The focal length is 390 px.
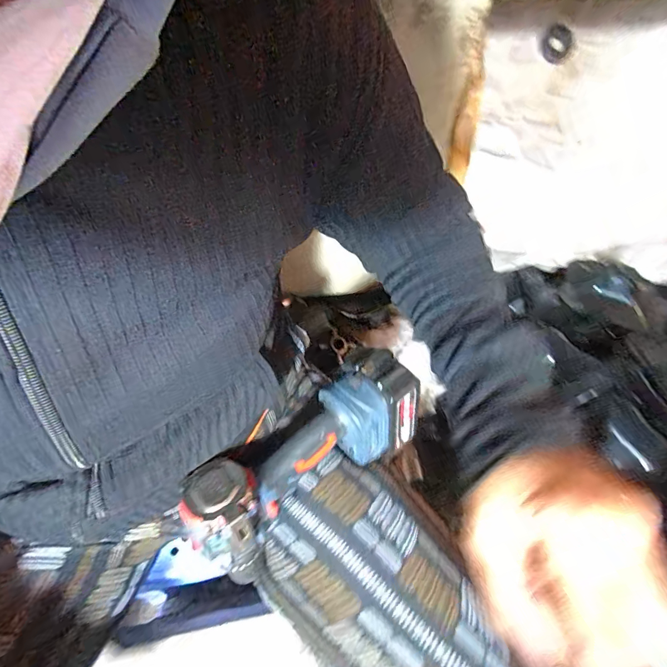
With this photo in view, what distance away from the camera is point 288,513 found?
38.0 cm

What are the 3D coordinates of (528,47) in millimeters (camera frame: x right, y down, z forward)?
(407, -597, 814)

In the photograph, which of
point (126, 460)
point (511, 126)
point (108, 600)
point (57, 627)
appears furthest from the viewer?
point (511, 126)

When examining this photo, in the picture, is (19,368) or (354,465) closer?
(19,368)

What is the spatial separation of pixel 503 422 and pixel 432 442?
62.2 centimetres

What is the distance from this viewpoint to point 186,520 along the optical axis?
299mm

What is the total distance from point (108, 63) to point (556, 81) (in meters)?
1.021

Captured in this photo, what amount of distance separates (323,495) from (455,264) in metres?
0.247

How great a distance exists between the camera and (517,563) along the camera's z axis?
7.17 inches

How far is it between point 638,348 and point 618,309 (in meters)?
0.102

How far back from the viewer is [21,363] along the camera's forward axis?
7.03 inches

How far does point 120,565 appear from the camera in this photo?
400 millimetres

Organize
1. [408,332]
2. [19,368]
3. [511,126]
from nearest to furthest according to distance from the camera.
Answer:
[19,368] < [511,126] < [408,332]

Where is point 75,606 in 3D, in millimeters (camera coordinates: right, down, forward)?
(-241, 255, 364)

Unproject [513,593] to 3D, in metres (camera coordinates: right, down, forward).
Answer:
(0.083, 0.120, 0.180)

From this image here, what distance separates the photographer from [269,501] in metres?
0.352

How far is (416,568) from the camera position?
0.346 m

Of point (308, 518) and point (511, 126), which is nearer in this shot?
point (308, 518)

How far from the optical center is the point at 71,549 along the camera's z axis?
0.371 meters

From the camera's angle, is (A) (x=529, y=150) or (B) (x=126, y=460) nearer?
(B) (x=126, y=460)

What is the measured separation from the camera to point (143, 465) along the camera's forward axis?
27.8 cm

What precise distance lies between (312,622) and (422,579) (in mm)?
110

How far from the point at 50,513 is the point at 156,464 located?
70 mm
